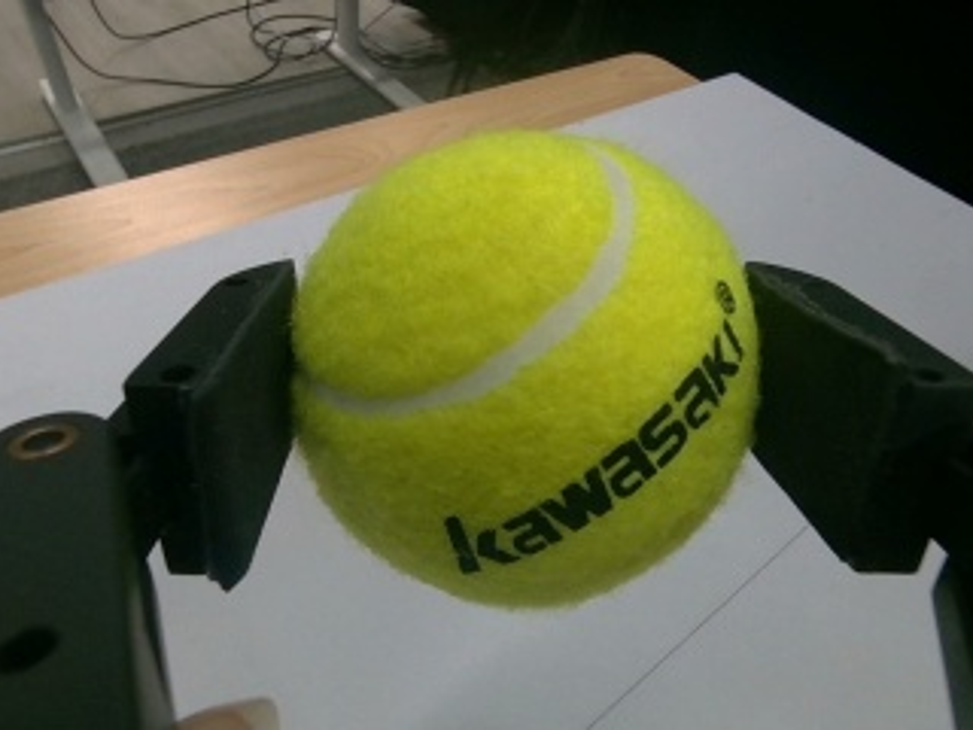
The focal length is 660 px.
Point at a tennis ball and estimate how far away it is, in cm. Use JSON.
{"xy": [524, 336], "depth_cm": 8.1}
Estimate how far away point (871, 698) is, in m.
0.24
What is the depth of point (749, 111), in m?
0.55
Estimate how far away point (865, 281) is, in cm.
40.7
